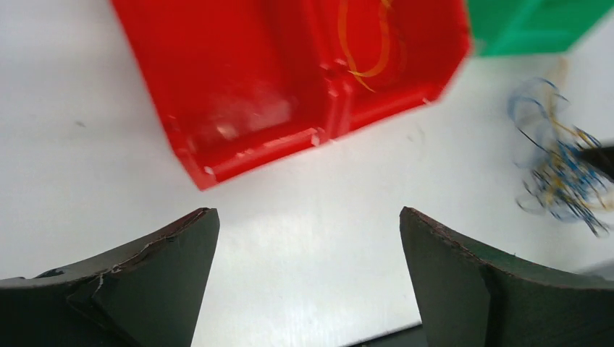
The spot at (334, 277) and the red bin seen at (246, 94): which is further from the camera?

Probably the spot at (334, 277).

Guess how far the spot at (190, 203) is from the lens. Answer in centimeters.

The depth is 27.9 centimeters.

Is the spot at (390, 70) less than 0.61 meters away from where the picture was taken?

Yes.

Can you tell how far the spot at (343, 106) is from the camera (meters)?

Roughly 0.227 meters.

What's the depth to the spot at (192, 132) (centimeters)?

Estimated at 26.5 centimeters.

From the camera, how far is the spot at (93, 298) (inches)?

Roughly 2.6 inches.

